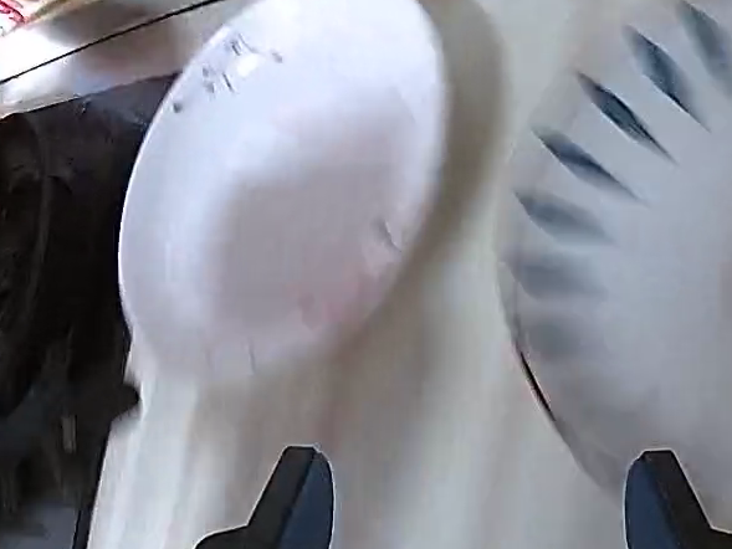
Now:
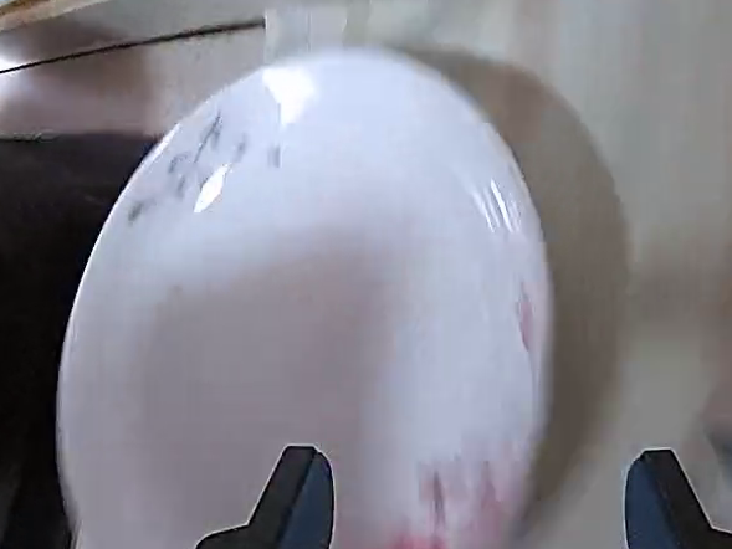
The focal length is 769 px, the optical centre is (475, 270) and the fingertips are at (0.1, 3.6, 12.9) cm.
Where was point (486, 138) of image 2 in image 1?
[420, 19]
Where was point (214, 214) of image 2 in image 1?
[234, 106]
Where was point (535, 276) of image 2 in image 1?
[452, 112]
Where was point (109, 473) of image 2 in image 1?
[160, 318]
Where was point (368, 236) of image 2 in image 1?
[345, 106]
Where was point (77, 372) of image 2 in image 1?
[132, 242]
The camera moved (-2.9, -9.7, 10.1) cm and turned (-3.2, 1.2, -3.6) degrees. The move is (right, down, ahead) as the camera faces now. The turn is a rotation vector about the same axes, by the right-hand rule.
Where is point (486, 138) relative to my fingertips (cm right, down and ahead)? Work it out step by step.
Same point in image 1: (420, 19)
Lens distortion: too large to triangulate
Depth by eye: about 22.9 cm
Right of the camera = (x - centre x) * depth / focal length = (486 - 475) * 22.9 / 769 = 0.3 cm
Down from the camera = (y - centre y) * depth / focal length = (138 - 270) * 22.9 / 769 = -3.9 cm
Offset = (right, down, depth) - fingertips = (0.3, -3.9, 22.9) - (0.1, 3.6, 12.9) = (0.2, -7.5, 10.0) cm
Would closing now pinch that exact spot? no
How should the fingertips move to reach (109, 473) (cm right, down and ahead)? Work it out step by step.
Same point in image 1: (160, 318)
Lens distortion: too large to triangulate
Depth by eye: about 26.8 cm
Right of the camera: about -14.3 cm
Down from the camera: about 7.9 cm
Offset = (right, down, depth) - fingertips = (-14.3, 7.9, 26.8) - (0.1, 3.6, 12.9) = (-14.4, 4.3, 13.9) cm
Would closing now pinch that exact spot? no
